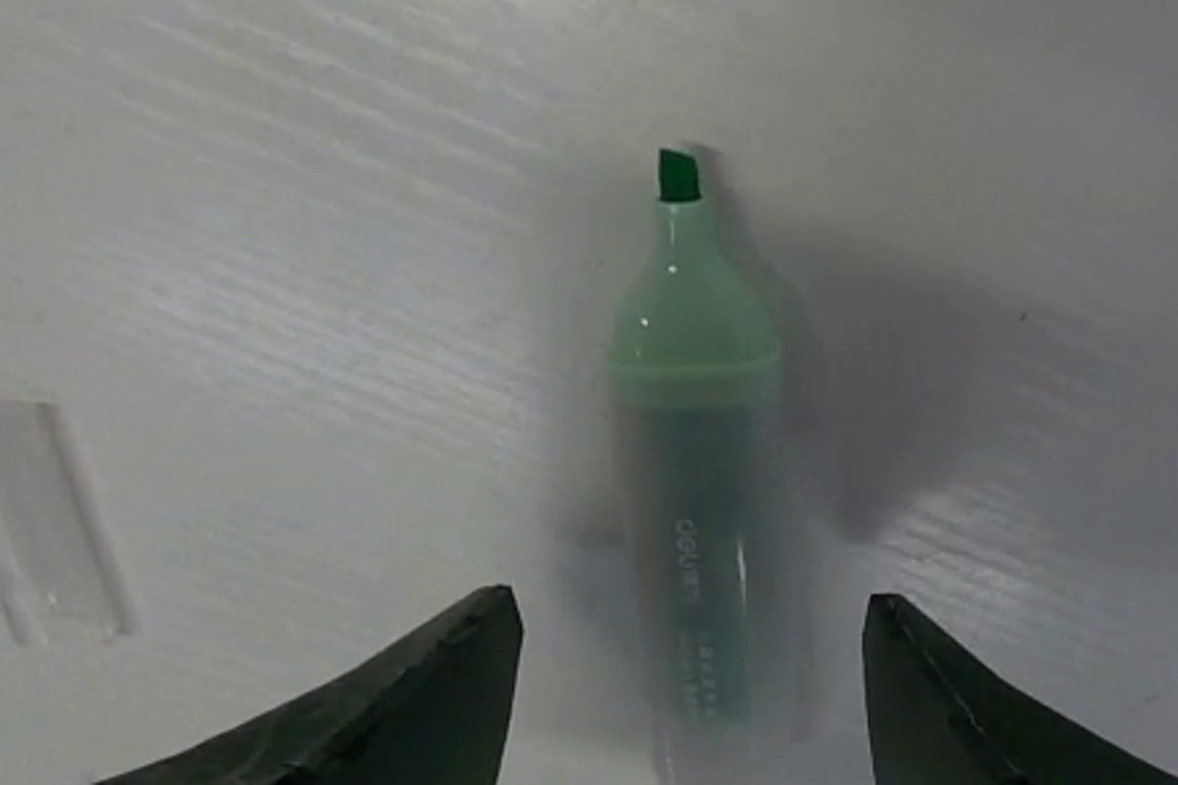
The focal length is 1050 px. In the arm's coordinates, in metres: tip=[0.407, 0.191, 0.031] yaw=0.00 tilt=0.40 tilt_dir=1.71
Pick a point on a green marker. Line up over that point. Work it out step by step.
Green marker: at (693, 348)
Where the gripper would land: (690, 585)
Offset right in the image ~ 0.001 m
Offset up in the image ~ 0.037 m
Image right, in the arm's axes = (cos(yaw), sin(yaw)) = (cos(0.00), sin(0.00)) = (1.000, 0.000)
Image up, in the arm's axes = (-sin(yaw), cos(yaw)) = (0.000, 1.000)
Move = offset right * image right + offset up * image up = 0.001 * (1.000, 0.000) + 0.037 * (0.000, 1.000) = (0.001, 0.037) m
Goal = tip + move = (0.407, 0.191) + (0.001, 0.037) = (0.408, 0.228) m
Distance to move = sqrt(0.001**2 + 0.037**2) = 0.037 m
Lined up to begin with (within 0.02 m)? 0.037 >= 0.02, so no
